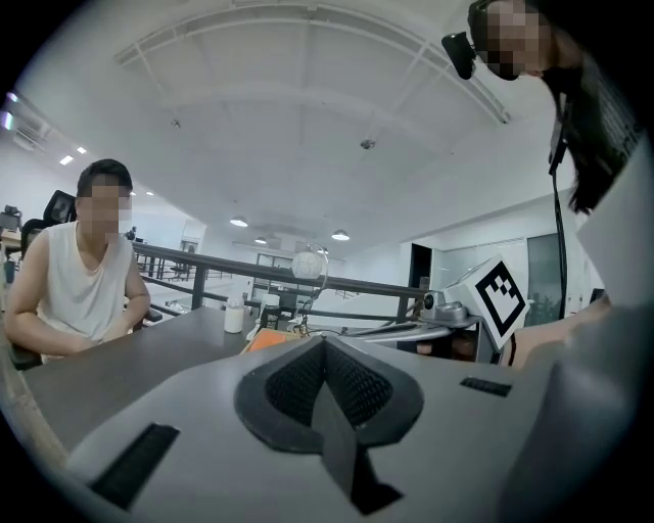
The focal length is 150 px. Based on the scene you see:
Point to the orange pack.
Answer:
(269,341)

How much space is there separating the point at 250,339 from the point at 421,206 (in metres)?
3.901

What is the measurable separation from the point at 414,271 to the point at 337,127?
4.020 m

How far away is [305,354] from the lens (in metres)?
0.085

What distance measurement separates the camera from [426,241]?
394.5 cm

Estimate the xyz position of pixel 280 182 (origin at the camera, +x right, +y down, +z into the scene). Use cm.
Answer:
(-117.5, -204.6, 364.3)

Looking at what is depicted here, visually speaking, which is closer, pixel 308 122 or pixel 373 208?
pixel 308 122

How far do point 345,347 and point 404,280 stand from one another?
14.980 ft

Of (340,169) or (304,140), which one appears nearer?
(304,140)

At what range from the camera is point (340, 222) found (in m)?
5.095

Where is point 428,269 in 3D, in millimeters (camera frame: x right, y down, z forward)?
(3127, 236, 4205)

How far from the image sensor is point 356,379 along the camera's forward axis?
74mm

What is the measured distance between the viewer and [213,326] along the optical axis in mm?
496

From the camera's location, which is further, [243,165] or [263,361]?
[243,165]

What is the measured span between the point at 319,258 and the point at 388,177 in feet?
11.442

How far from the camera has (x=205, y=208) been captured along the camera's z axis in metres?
4.091

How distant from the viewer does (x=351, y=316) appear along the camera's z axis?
101.7cm

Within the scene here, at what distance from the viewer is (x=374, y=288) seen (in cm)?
100.7
